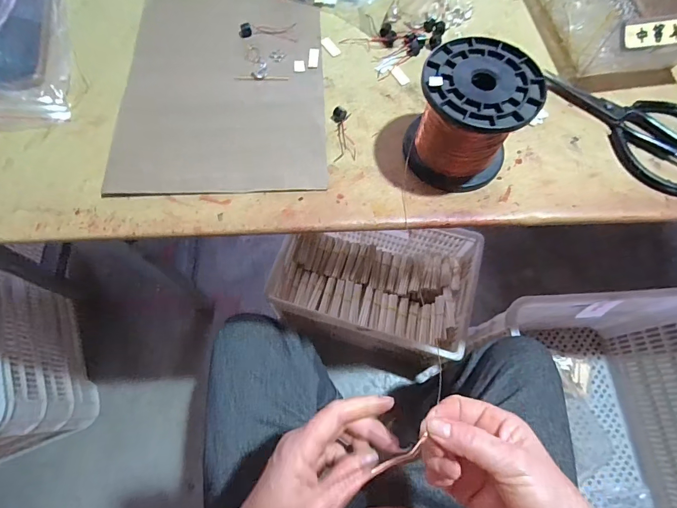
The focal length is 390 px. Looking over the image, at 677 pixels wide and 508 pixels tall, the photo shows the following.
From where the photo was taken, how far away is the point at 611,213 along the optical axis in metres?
0.363

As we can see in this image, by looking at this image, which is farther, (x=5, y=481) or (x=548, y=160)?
(x=5, y=481)

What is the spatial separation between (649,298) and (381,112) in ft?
2.924

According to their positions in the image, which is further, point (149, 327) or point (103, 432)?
point (149, 327)

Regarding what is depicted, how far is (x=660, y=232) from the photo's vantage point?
3.924 ft

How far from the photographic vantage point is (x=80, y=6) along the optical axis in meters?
0.446

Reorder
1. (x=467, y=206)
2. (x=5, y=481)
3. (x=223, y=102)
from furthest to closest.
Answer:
(x=5, y=481) > (x=223, y=102) > (x=467, y=206)

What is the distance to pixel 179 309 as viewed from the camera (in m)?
1.096

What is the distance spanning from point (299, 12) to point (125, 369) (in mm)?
975

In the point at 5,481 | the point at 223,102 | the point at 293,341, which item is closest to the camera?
the point at 223,102

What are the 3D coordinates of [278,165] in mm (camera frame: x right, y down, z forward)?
(-57, -85, 373)

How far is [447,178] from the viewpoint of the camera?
0.368 meters

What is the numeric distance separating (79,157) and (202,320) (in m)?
0.797

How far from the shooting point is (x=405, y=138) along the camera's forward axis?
0.389 m

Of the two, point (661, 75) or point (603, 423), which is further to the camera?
point (603, 423)

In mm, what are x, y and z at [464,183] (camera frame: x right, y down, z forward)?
(120, -68, 369)

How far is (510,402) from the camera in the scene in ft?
1.733

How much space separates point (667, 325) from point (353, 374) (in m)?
0.732

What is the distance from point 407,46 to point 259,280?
769 mm

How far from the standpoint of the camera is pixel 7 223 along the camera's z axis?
13.68 inches

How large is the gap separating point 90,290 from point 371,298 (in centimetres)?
74.6

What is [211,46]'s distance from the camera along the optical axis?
43.4 cm

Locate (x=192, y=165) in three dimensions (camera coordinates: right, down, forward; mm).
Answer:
(-139, -84, 369)
